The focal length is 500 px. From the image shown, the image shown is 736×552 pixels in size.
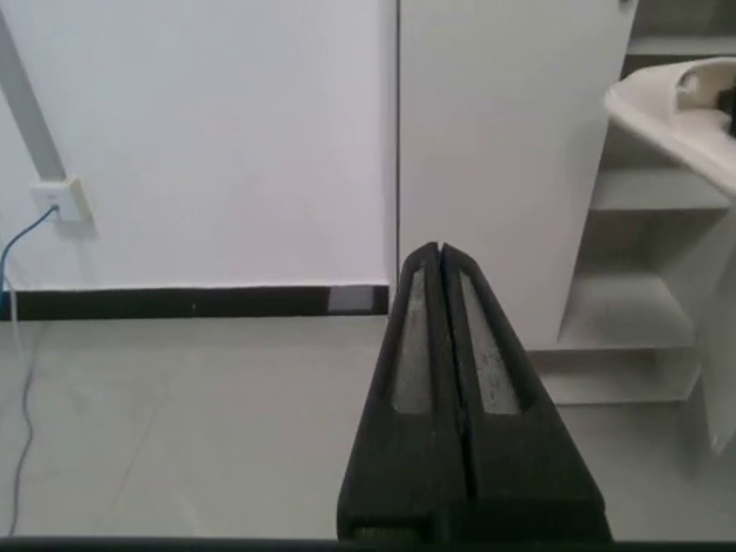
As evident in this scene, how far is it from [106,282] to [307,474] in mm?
533

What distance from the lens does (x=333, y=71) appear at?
0.746 meters

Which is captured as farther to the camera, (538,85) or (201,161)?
(201,161)

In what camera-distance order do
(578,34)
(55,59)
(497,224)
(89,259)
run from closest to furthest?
(578,34) < (497,224) < (55,59) < (89,259)

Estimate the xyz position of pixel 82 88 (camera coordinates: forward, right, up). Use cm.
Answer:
(76.8, -42.4, 27.9)

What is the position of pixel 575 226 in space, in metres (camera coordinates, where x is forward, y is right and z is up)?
(0.606, 0.257, 0.062)

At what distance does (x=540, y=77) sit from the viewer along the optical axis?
50.8 cm

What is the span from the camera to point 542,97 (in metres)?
0.519

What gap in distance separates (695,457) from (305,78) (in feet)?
2.707

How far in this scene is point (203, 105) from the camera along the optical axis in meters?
0.777

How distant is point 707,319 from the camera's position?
27.04 inches

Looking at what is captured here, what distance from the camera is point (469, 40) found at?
48.8 cm

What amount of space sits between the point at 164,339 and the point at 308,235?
0.331m

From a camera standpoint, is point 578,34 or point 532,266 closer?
point 578,34

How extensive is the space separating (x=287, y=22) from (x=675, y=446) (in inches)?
34.00

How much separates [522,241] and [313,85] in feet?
1.282

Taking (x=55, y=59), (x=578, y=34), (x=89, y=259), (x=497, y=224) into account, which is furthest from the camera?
(x=89, y=259)

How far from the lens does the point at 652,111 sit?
0.354m

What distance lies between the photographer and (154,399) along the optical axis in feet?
2.745

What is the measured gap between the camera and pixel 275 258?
0.920 meters

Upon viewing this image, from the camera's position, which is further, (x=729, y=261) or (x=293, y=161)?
(x=293, y=161)

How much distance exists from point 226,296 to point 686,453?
0.821 metres

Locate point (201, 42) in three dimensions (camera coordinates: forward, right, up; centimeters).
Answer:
(73.2, -23.7, 33.5)
